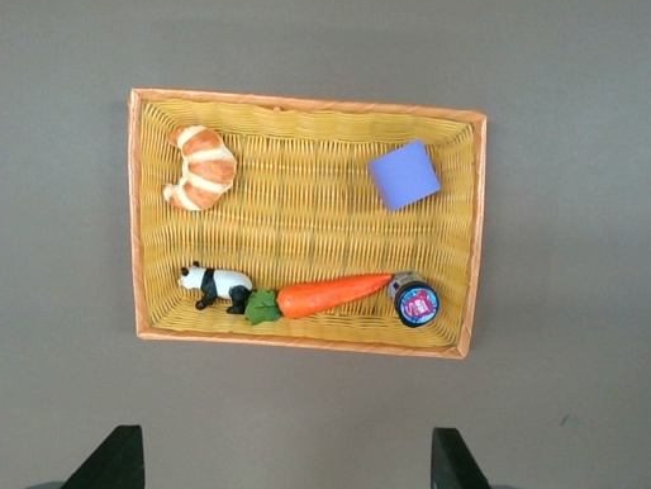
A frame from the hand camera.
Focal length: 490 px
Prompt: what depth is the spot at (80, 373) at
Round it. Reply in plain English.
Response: 64 centimeters.

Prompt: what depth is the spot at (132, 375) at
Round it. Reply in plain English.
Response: 64 centimeters.

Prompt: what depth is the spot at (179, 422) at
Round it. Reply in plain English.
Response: 65 centimeters.

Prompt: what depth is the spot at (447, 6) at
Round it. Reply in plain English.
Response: 60 centimeters.

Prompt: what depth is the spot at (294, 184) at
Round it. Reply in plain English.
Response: 62 centimeters.

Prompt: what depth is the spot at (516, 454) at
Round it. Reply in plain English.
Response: 66 centimeters.

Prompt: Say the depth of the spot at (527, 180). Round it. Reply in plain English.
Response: The spot at (527, 180) sits about 62 centimeters away.

